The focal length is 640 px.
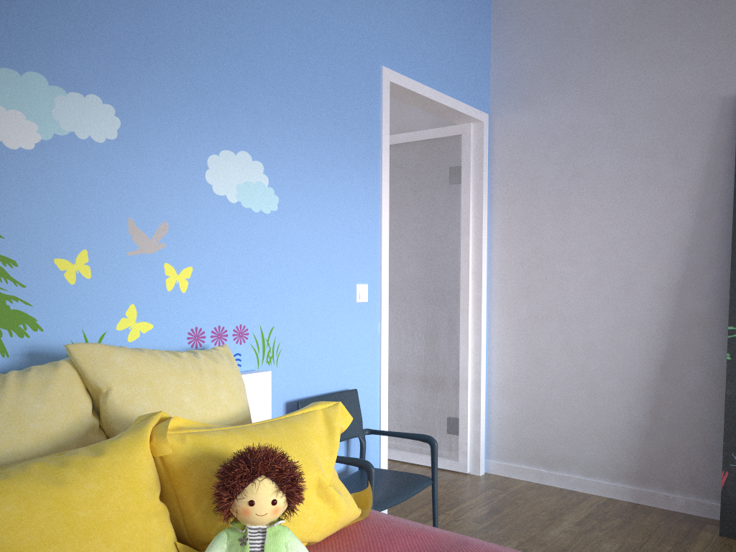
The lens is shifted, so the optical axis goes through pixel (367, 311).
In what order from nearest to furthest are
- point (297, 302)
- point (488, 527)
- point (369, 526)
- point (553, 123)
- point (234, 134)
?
point (369, 526) < point (234, 134) < point (297, 302) < point (488, 527) < point (553, 123)

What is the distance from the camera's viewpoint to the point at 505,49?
3.69 meters

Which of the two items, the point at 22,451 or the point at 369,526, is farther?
the point at 369,526

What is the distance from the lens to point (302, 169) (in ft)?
8.32

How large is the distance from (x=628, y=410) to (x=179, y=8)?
2776 mm

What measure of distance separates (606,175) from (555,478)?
66.1 inches

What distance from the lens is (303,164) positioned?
100 inches

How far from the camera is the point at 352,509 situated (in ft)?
5.53

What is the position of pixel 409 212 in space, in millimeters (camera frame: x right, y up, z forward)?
(258, 615, 3971)

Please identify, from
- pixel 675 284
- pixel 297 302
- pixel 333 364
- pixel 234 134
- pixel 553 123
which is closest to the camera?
pixel 234 134

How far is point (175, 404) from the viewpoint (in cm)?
166

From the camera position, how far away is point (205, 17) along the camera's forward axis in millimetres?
2151

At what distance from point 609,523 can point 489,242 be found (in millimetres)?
1664

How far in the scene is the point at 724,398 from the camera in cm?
304

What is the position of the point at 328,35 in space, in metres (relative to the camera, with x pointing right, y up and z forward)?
(-0.16, 1.14, 2.64)

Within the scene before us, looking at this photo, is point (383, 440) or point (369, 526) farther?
point (383, 440)

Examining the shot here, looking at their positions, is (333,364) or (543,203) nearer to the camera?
(333,364)

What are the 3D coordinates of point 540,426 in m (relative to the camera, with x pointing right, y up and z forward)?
(0.98, -0.66, 3.62)

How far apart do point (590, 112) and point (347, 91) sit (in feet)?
4.72

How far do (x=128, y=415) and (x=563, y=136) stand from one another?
281 cm

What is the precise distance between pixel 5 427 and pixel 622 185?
300 cm

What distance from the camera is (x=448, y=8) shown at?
3370 mm

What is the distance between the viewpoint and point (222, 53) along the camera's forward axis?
2.21 meters
